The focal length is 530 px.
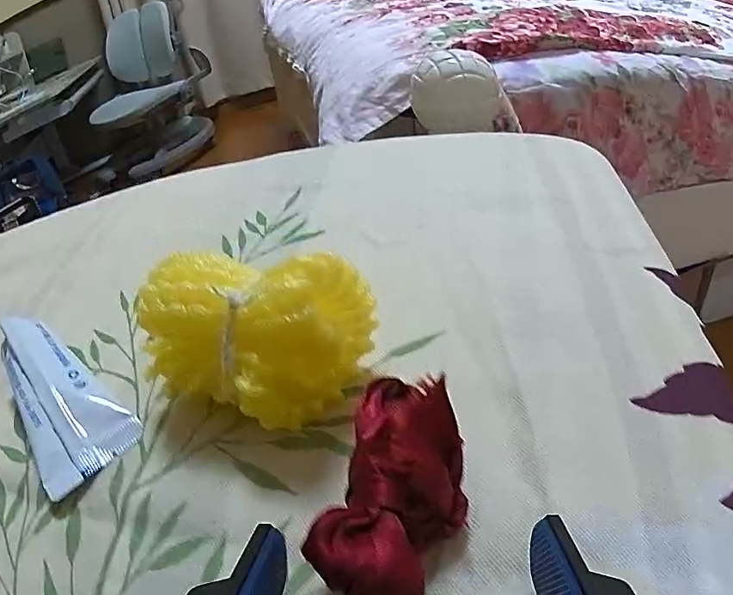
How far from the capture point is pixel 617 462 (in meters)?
0.14

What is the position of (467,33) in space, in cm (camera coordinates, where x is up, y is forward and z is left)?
(33.1, 58.6, -11.5)

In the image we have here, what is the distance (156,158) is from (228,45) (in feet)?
2.66

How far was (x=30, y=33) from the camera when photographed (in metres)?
2.12

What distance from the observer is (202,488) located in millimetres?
150

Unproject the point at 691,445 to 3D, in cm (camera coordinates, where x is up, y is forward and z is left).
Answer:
(-4.2, 13.7, -10.1)

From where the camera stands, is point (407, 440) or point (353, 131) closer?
point (407, 440)

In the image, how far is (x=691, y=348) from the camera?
16.8 cm

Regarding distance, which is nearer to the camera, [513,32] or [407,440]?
[407,440]

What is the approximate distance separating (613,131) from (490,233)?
481 mm

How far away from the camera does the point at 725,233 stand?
2.534 feet

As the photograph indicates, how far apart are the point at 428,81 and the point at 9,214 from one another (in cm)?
168.1

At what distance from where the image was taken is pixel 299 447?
0.514 ft

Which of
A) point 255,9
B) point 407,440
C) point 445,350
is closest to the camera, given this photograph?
point 407,440

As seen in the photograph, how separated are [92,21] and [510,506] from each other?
298.7 centimetres

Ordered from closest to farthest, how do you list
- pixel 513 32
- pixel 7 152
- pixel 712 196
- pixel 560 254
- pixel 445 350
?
pixel 445 350, pixel 560 254, pixel 513 32, pixel 712 196, pixel 7 152

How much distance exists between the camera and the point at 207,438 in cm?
16.6

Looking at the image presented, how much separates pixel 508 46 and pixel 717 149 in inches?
14.68

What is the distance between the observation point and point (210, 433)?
0.547 ft

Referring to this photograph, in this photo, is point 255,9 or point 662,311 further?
point 255,9

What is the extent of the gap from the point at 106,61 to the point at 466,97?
98.74 inches

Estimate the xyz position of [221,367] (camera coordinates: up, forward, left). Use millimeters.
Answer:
(-19, 148, 42)

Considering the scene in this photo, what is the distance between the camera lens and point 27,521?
0.488ft
